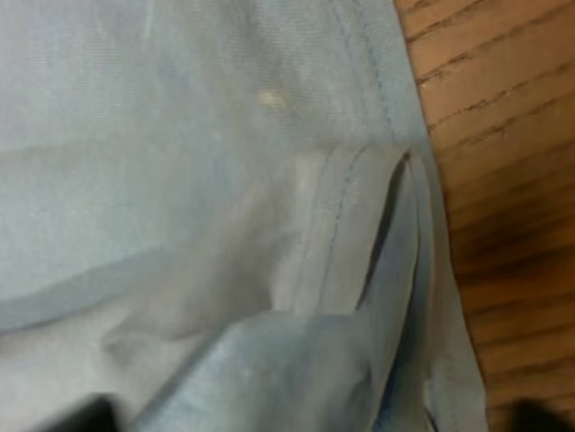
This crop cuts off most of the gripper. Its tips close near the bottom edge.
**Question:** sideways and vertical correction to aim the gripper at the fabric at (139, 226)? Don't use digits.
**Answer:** five centimetres to the left, then one centimetre up

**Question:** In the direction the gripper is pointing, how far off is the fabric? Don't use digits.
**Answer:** seven centimetres

